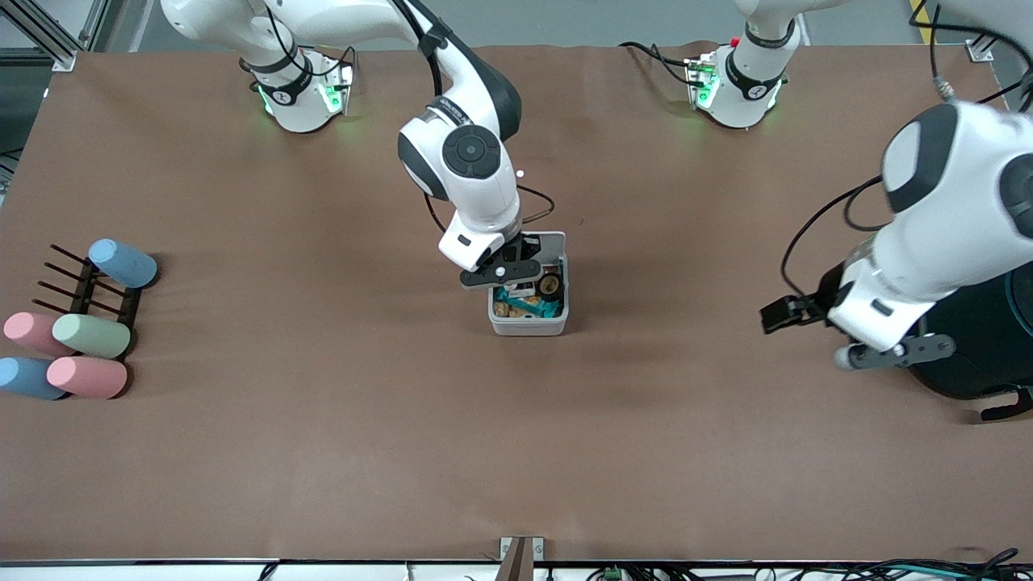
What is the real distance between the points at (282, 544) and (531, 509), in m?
0.463
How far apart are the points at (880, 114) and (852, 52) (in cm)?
20.0
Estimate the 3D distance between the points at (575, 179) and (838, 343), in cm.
65.9
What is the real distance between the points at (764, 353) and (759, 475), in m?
0.240
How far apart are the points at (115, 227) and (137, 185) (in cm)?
11.3
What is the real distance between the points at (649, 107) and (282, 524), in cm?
121.3
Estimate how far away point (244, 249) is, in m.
1.208
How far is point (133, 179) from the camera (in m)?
1.269
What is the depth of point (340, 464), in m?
1.030
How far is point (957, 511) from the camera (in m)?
0.974
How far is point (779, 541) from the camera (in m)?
0.964
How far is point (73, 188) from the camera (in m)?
1.258
